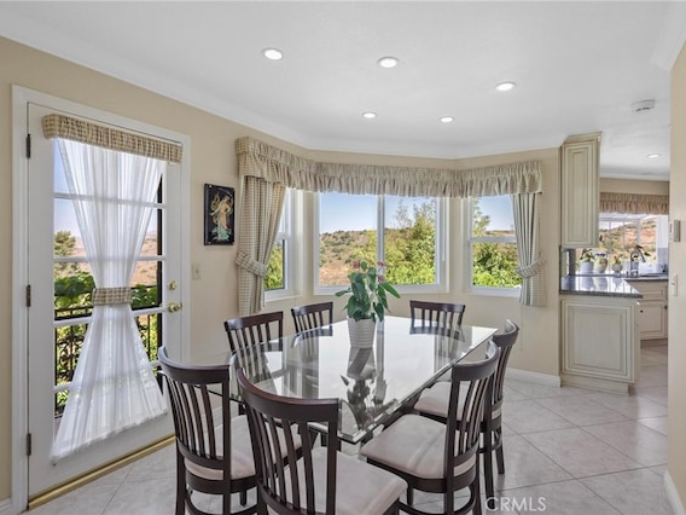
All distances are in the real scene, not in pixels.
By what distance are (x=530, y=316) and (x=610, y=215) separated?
11.6 ft

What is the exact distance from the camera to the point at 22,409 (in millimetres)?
2045

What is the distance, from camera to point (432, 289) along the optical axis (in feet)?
14.4

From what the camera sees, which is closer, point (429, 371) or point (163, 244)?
point (429, 371)

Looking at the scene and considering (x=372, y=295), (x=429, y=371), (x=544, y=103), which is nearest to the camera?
(x=429, y=371)

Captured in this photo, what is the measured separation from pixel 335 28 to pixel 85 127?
153cm

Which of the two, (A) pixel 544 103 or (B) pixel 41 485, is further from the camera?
(A) pixel 544 103

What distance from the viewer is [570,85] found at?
2.62 m

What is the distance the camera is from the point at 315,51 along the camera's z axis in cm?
224

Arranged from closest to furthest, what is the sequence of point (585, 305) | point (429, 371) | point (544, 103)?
point (429, 371)
point (544, 103)
point (585, 305)

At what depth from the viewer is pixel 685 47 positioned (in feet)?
5.81

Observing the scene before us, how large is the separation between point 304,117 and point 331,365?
2321 millimetres

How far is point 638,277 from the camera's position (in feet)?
17.4

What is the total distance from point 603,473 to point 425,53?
280cm

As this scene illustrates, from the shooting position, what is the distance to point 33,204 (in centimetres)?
208

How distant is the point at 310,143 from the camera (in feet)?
13.0

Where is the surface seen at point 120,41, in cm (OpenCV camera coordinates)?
(-127, -123, 220)

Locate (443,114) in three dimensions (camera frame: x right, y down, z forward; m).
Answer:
(0.89, -1.25, 3.25)

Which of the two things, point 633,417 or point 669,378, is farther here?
point 633,417

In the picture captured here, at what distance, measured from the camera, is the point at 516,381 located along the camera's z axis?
3.93 metres

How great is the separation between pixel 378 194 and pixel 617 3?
260 centimetres

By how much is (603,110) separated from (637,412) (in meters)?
2.61

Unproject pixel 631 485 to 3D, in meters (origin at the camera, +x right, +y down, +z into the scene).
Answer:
(1.70, 1.34, 2.14)
